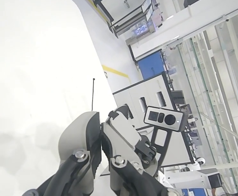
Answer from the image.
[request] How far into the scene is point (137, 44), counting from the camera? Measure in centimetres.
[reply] 418.2 centimetres
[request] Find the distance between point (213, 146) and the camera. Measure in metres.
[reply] 4.566 metres
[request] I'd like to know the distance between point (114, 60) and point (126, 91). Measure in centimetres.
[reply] 188.9 centimetres
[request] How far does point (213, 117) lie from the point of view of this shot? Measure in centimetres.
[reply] 464.1 centimetres
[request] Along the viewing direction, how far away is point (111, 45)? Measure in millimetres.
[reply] 3084 millimetres
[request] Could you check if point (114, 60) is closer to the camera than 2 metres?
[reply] no
